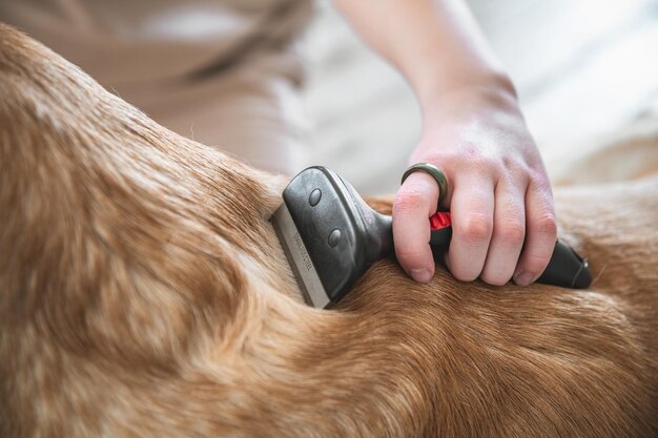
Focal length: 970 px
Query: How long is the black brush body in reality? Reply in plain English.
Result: Maybe 16.0 centimeters.
